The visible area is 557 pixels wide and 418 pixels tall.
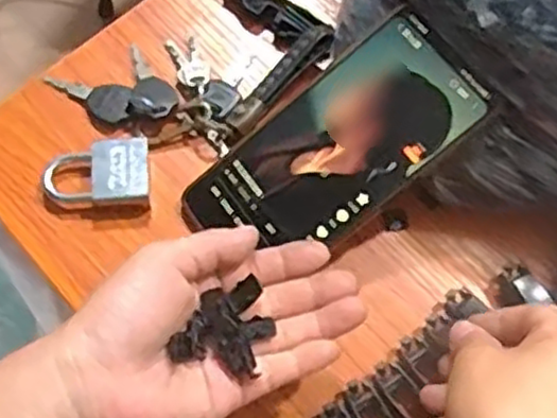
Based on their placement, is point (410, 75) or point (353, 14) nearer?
point (410, 75)

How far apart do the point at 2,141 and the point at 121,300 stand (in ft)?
0.60

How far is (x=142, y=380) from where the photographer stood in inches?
12.19

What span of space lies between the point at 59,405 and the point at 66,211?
6.30 inches

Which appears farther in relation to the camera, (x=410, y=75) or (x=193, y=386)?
(x=410, y=75)

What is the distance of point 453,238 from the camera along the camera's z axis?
438mm

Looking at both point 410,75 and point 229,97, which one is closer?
point 410,75

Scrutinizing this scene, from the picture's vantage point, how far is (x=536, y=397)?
0.30 m

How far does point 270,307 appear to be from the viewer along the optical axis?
356mm

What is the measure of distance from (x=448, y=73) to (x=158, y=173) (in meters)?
0.17

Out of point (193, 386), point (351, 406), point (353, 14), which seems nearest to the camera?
point (193, 386)

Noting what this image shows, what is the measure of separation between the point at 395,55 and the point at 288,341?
16.1 cm

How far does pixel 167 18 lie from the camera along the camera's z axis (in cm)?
47.6

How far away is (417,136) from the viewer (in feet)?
1.30

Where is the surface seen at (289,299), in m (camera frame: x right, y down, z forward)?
(0.005, 0.043, 0.358)

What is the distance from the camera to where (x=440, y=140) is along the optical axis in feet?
1.29

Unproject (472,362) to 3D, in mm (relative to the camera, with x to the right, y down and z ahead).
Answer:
(79, 62, 318)

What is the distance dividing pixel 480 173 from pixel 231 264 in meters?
0.14

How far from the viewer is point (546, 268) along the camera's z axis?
43.5 centimetres

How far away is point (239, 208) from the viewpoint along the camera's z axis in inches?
16.43

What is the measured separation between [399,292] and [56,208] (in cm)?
19.9

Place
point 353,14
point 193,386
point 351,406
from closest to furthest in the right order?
point 193,386, point 351,406, point 353,14

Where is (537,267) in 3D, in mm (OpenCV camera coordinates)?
(143, 33, 437)
